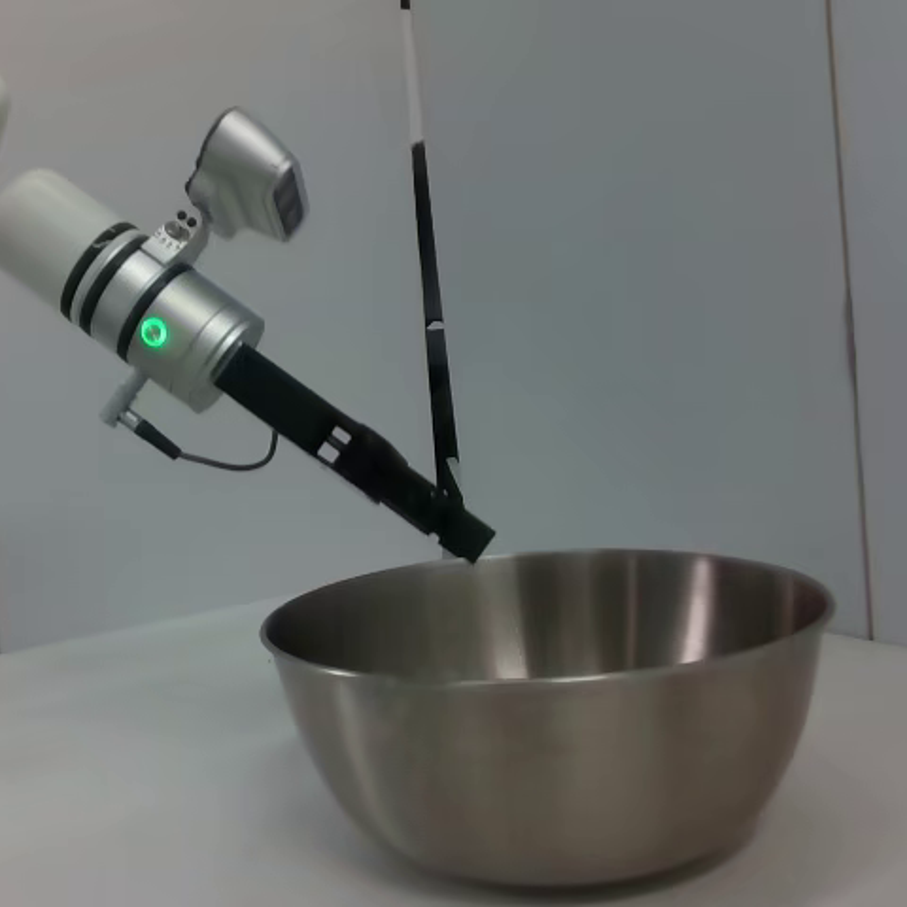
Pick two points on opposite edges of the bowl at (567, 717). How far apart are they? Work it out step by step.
Actual span ~ 18.0 cm
Edges: (300, 732), (808, 707)
Apparent span = sqrt((808 - 300)**2 + (732 - 707)**2) = 509 px
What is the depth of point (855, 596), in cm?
68.2
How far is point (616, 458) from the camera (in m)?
0.84
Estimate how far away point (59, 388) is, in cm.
87.2
